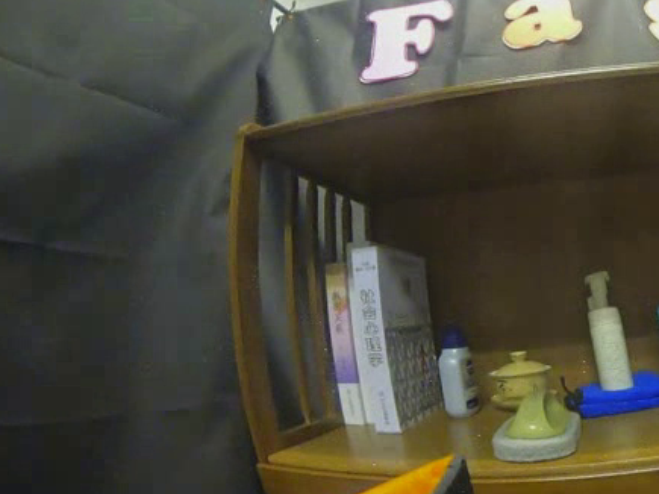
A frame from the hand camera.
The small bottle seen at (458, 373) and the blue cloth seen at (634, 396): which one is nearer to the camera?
The blue cloth
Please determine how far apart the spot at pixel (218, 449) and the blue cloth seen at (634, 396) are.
864 mm
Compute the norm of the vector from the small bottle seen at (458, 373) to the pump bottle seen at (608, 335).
202 mm
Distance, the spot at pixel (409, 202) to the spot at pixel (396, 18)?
1051 mm
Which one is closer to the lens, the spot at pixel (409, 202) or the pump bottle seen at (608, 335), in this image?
The pump bottle seen at (608, 335)
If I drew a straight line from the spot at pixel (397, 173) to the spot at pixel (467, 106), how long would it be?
215 mm
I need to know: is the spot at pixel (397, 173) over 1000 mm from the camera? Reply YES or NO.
NO
